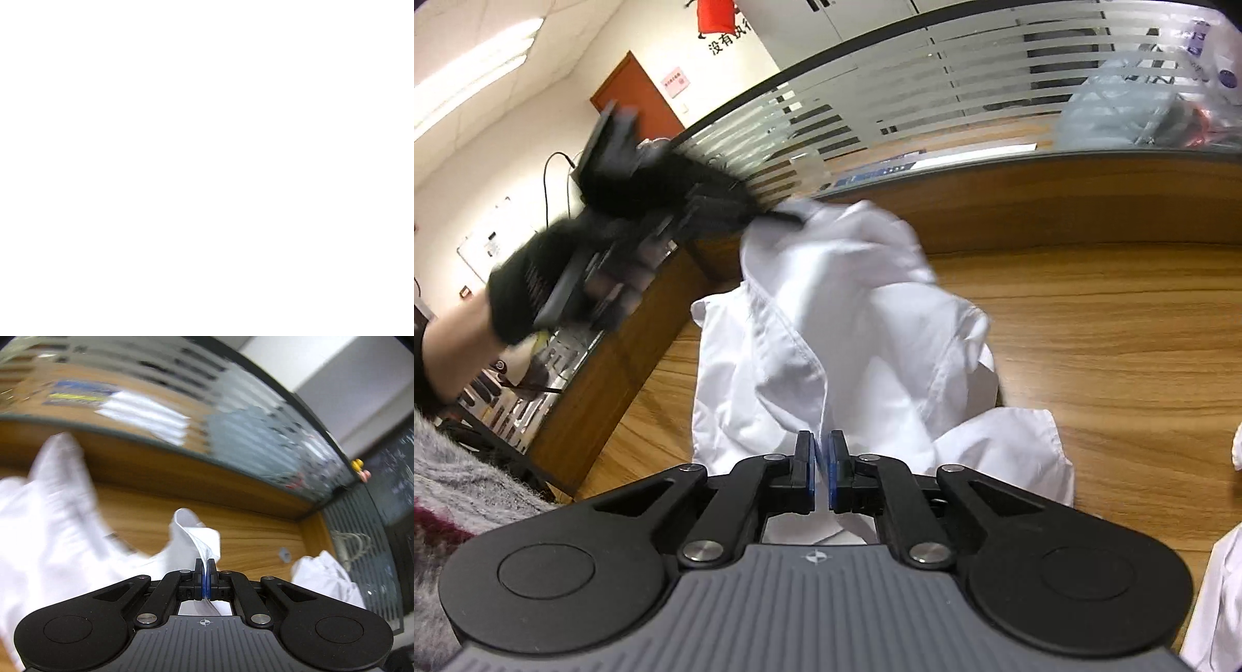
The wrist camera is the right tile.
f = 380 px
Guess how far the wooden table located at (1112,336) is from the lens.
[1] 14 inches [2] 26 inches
1
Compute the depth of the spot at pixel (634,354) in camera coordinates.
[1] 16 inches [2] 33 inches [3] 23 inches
2
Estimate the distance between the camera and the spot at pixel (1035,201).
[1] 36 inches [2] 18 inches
2
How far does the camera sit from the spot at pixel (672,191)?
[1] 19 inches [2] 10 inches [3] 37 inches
2
